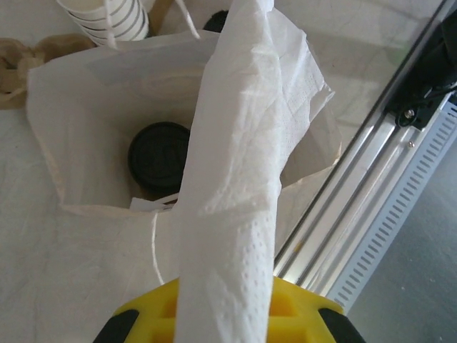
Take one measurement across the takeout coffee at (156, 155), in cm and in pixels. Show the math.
True span ~ 8.7 cm
Opposite edges: (149, 193), (163, 121)
Apparent span = sqrt((163 - 149)**2 + (193 - 121)**2) = 73 px
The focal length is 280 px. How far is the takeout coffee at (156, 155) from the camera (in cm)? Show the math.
Depth = focal length * true span / apparent span = 280 * 8.7 / 73 = 33.4 cm
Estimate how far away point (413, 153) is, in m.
0.461
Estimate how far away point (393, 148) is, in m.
0.463
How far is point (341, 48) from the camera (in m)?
0.490
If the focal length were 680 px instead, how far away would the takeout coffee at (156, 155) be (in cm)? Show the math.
Depth = focal length * true span / apparent span = 680 * 8.7 / 73 = 81.0 cm
